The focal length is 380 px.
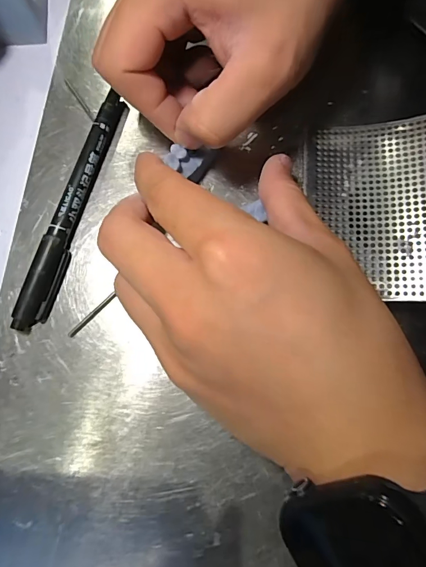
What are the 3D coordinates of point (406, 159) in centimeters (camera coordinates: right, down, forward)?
(10.2, -6.7, 18.5)

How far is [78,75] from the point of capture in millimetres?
218

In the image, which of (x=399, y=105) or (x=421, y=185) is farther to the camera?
(x=399, y=105)

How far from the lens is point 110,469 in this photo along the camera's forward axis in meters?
0.183

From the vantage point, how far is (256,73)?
142 millimetres

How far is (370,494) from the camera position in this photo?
10.5 cm

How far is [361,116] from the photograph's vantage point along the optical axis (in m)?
0.214

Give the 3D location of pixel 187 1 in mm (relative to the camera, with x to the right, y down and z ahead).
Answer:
(-9, -110, 136)

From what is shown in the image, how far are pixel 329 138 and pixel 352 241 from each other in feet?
0.201

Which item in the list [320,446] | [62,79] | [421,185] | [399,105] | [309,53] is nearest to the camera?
[320,446]

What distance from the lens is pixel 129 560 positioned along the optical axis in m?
0.178

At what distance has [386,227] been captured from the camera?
18.4 centimetres

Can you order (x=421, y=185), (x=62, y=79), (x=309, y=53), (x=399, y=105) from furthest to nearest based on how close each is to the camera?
(x=399, y=105), (x=62, y=79), (x=421, y=185), (x=309, y=53)

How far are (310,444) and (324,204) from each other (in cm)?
12.1

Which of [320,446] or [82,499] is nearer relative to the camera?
[320,446]

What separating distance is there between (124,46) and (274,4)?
0.202ft

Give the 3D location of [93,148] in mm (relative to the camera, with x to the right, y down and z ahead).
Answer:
(-62, -74, 198)

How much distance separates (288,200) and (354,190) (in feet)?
0.186

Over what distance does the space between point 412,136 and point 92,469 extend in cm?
22.4

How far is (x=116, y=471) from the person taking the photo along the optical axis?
183 millimetres

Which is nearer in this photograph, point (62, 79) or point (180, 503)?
point (180, 503)

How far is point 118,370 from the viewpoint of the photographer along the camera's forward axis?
190 mm

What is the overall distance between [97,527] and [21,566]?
1.33 inches
